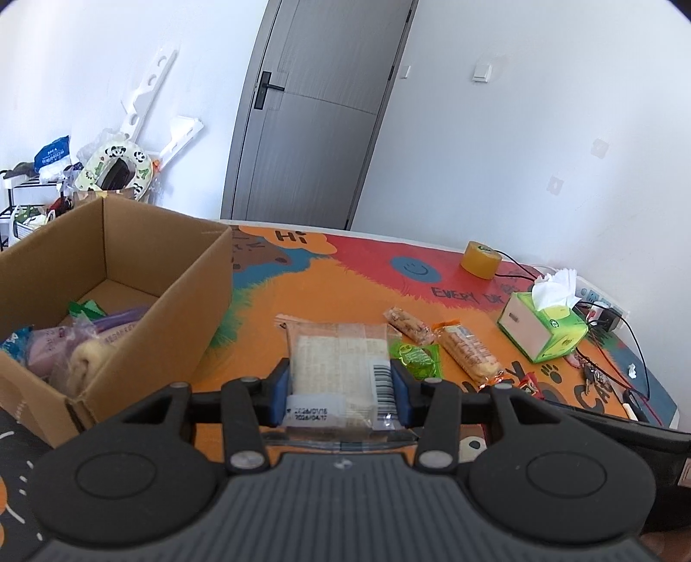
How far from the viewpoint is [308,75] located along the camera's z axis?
1.552 metres

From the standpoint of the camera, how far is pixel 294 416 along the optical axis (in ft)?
0.380

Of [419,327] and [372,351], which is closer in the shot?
[372,351]

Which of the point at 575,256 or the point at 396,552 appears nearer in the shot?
the point at 396,552

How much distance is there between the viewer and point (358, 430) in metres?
0.116

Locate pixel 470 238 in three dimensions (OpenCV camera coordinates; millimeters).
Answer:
(492, -198, 1157)

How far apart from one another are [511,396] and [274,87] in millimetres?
1911

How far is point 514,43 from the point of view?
843mm

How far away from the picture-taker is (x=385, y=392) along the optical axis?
12.8cm

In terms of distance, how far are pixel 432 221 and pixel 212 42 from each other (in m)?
1.528

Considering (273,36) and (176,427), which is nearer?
(176,427)

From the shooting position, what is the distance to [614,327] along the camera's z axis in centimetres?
55.5

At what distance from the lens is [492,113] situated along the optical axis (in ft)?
3.324

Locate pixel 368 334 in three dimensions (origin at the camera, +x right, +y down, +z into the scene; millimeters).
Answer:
(12, 21, 152)

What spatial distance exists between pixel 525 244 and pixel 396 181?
36.20 inches

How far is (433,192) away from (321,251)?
1044 millimetres

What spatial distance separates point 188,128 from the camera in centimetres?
142.1

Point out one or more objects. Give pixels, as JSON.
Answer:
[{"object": "clear cracker pack", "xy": [339, 368]}]
